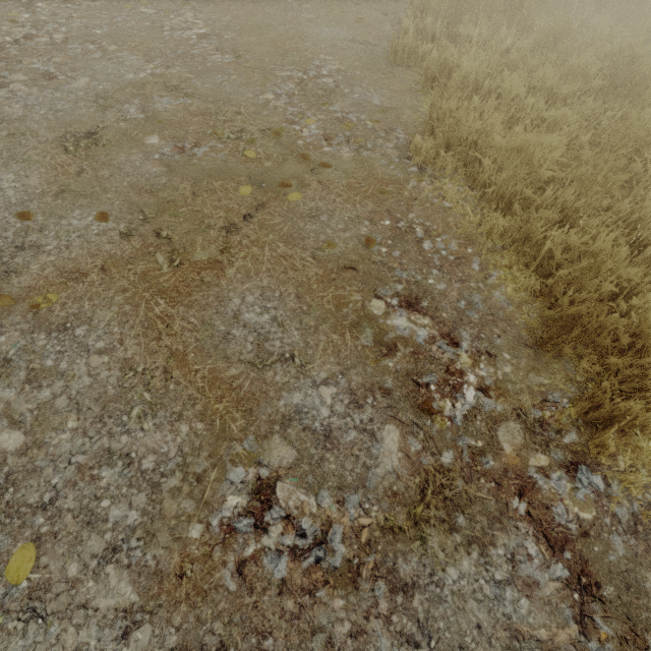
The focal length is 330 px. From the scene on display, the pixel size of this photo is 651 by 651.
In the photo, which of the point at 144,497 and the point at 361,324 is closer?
the point at 144,497

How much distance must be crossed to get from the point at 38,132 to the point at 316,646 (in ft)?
15.0

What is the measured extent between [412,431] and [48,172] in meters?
3.65

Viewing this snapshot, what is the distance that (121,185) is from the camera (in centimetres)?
284

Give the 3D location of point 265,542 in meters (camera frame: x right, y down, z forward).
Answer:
(-0.29, 1.06, 1.59)

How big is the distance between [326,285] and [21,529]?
2.13m

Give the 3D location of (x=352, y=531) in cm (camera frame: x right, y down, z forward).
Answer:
(14, 104, 165)

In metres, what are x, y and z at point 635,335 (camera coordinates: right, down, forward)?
(2.16, 0.07, 2.27)

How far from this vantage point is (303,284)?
2.46 metres

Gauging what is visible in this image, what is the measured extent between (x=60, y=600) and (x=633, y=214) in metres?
4.58

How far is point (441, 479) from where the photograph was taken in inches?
71.8

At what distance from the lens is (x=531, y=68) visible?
4535mm

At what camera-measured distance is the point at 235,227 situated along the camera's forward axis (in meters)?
2.71

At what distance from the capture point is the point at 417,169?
3.44 metres

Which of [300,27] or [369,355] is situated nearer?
[369,355]

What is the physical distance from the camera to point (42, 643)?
1.33m

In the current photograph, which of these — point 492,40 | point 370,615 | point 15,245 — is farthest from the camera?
point 492,40

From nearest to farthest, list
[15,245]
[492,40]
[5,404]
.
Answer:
[5,404] → [15,245] → [492,40]

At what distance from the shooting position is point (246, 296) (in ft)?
7.71

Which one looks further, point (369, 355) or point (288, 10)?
point (288, 10)

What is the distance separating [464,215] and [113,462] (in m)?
3.32

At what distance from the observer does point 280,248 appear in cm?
263

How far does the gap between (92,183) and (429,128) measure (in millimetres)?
3478
